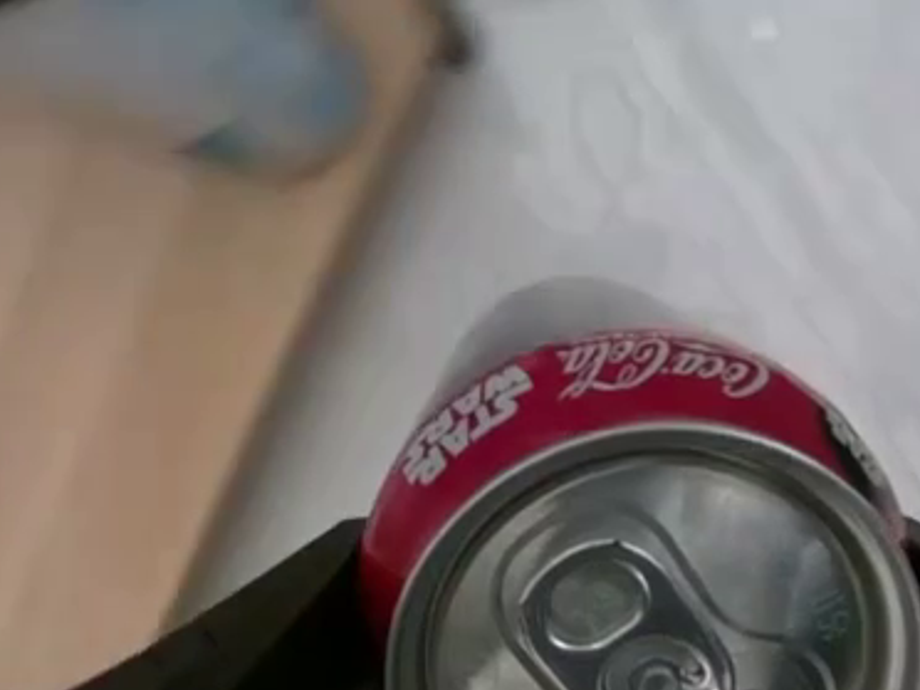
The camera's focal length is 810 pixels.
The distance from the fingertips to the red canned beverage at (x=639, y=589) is 3 cm.
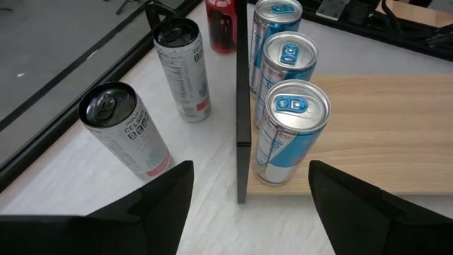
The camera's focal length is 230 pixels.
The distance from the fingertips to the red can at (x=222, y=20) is 37 cm.
